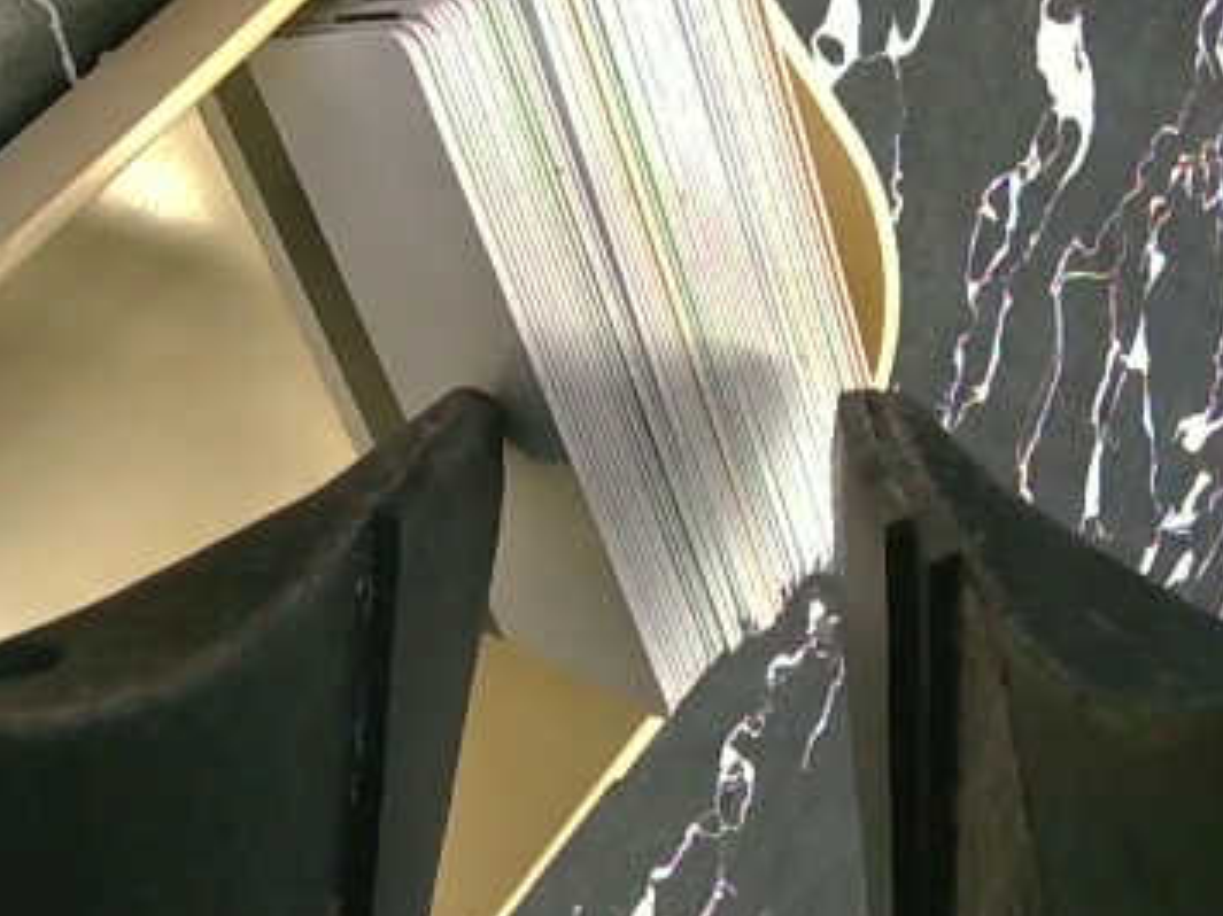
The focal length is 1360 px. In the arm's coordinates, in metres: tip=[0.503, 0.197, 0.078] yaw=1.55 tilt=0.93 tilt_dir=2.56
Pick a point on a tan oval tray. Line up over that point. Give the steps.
Tan oval tray: pixel (156, 352)
Where the gripper would land: (651, 404)
Offset right in the image ~ -0.039 m
Offset up in the image ~ 0.001 m
Image right, in the arm's axes = (cos(yaw), sin(yaw)) = (cos(1.55), sin(1.55)) = (0.021, 1.000)
Image up, in the arm's axes = (-sin(yaw), cos(yaw)) = (-1.000, 0.021)
Move = offset right * image right + offset up * image up = -0.039 * (0.021, 1.000) + 0.001 * (-1.000, 0.021) = (-0.002, -0.039) m
New position = tip + move = (0.503, 0.197) + (-0.002, -0.039) = (0.501, 0.158) m
Length of the move = sqrt((-0.002)**2 + (-0.039)**2) = 0.039 m
Lined up already (within 0.02 m)? 0.039 >= 0.02, so no
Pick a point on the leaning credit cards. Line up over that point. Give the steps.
Leaning credit cards: pixel (673, 180)
Where the gripper would land: (651, 404)
Offset right in the image ~ 0.002 m
Offset up in the image ~ 0.025 m
Image right, in the arm's axes = (cos(yaw), sin(yaw)) = (cos(1.55), sin(1.55)) = (0.021, 1.000)
Image up, in the arm's axes = (-sin(yaw), cos(yaw)) = (-1.000, 0.021)
Move = offset right * image right + offset up * image up = 0.002 * (0.021, 1.000) + 0.025 * (-1.000, 0.021) = (-0.025, 0.003) m
New position = tip + move = (0.503, 0.197) + (-0.025, 0.003) = (0.478, 0.200) m
Length of the move = sqrt((-0.025)**2 + 0.003**2) = 0.025 m
Lined up already (within 0.02 m)? 0.025 >= 0.02, so no
